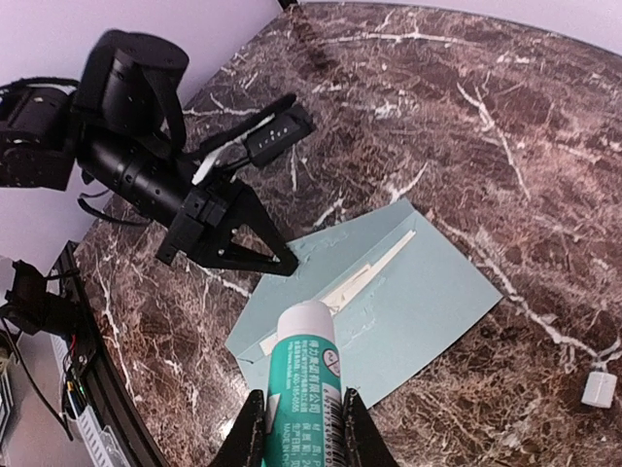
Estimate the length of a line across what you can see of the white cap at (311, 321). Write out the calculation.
True span ≈ 1.8 cm
Edges: (278, 320), (333, 322)
Span in the image = √((333 − 278)² + (322 − 320)²) = 55 px
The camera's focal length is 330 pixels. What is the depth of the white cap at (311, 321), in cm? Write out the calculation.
Depth = focal length × true span / span in the image = 330 × 1.8 / 55 = 10.8 cm
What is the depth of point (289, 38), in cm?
53.9
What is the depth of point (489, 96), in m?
0.308
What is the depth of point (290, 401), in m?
0.080
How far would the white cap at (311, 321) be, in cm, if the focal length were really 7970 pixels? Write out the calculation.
Depth = focal length × true span / span in the image = 7970 × 1.8 / 55 = 260.8 cm
